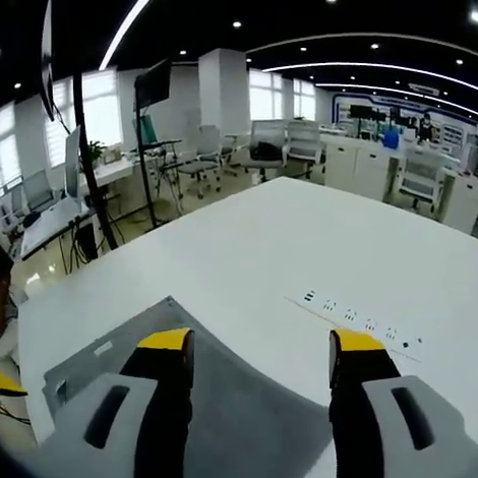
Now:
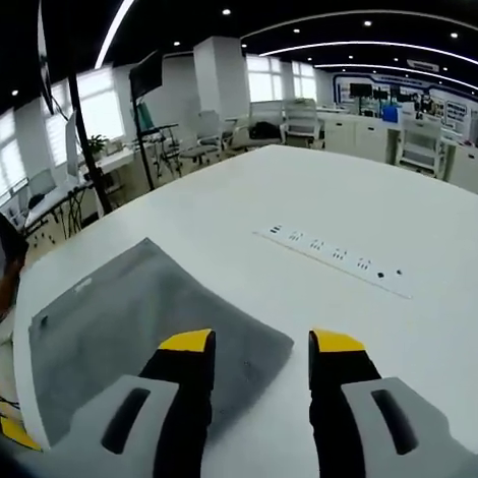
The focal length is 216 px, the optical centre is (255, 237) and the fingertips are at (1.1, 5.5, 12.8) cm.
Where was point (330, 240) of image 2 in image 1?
[341, 300]
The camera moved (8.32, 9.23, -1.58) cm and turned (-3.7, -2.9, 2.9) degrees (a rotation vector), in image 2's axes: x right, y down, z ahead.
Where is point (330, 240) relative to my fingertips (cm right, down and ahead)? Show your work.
Match in image 1: (341, 300)
Lens distortion: too large to triangulate
Estimated depth ≈ 35.7 cm
Right of the camera ≈ 12.9 cm
Down from the camera ≈ 0.6 cm
From the fingertips = (right, down, depth) - fingertips = (12.9, 0.6, 35.7) - (1.1, 5.5, 12.8) = (11.8, -4.9, 22.9) cm
If I closed now, would that point be between the fingertips? no
